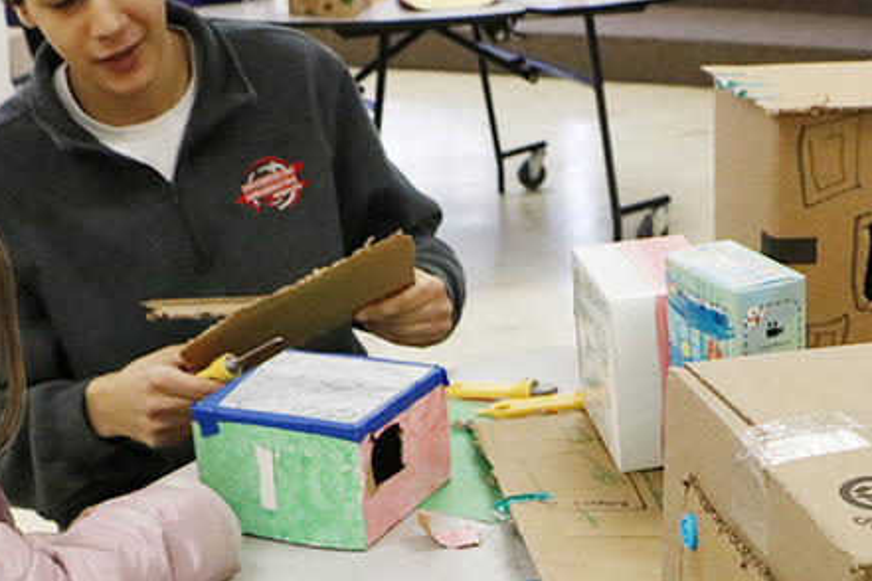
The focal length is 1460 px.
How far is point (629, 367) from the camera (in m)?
1.336
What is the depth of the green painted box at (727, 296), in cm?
115.9
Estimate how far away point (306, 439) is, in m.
1.284
